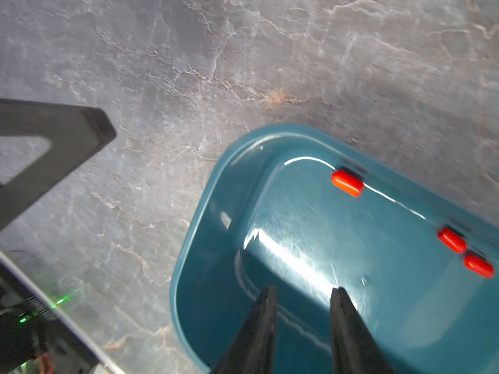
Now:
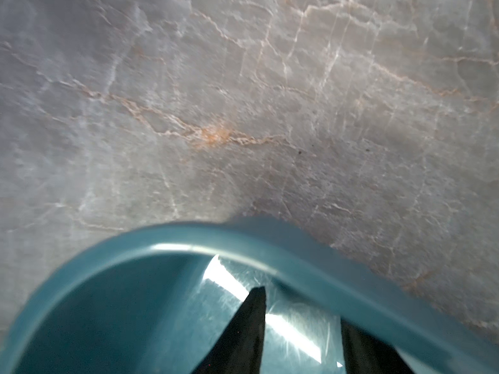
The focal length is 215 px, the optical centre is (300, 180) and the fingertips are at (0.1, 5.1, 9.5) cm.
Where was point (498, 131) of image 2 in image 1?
[470, 81]
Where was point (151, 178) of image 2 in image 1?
[239, 128]
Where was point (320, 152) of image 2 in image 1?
[343, 105]
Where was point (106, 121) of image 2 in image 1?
[212, 94]
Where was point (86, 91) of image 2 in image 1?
[200, 76]
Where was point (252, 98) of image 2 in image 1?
[299, 72]
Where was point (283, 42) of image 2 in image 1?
[318, 33]
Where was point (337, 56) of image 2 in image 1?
[354, 39]
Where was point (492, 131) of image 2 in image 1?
[466, 81]
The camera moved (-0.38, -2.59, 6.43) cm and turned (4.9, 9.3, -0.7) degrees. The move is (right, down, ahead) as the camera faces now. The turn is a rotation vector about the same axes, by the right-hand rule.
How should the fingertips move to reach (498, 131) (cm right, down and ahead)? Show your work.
In image 1: (470, 81)
Lens distortion: small
With the camera's turn undone = (470, 81) rotated by (-4.9, -9.3, 0.7) degrees = (416, 113)
Shift in x = 416 − 498 = -82 px
Pixels from centre = 416 − 300 = 116 px
Depth = (focal length × move right − pixels from centre × move ahead) ÷ shift = (215 × (-0.38) − 116 × 6.43) ÷ (-82) = (-81.7 − 745.88) ÷ (-82) = -827.58 ÷ (-82) = 10.1 cm
Right of the camera ≈ 9.3 cm
Down from the camera ≈ -2.1 cm
Offset = (right, down, depth) − fingertips = (9.3, -2.1, 10.1) − (0.1, 5.1, 9.5) = (9.2, -7.2, 0.6) cm
Between the fingers? no
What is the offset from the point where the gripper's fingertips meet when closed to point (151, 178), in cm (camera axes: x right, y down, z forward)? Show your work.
In image 1: (239, 128)
Lens distortion: small
With the camera's turn undone = (239, 128) rotated by (-4.9, -9.3, 0.7) degrees = (201, 144)
Shift in x = 201 − 151 = 50 px
Pixels from centre = 201 − 300 = -99 px
Depth = (focal length × move right − pixels from centre × move ahead) ÷ shift = (215 × (-0.38) − (-99) × 6.43) ÷ 50 = (-81.7 − (-636.57)) ÷ 50 = 554.87 ÷ 50 = 11.1 cm
Right of the camera = (x − centre x) × depth ÷ focal length = (151 − 300) × 11.1 ÷ 215 = -7.7 cm
Down from the camera = (y − centre y) × depth ÷ focal length = (178 − 180) × 11.1 ÷ 215 = -0.1 cm
Offset = (right, down, depth) − fingertips = (-7.7, -0.1, 11.1) − (0.1, 5.1, 9.5) = (-7.8, -5.2, 1.6) cm
Between the fingers? no
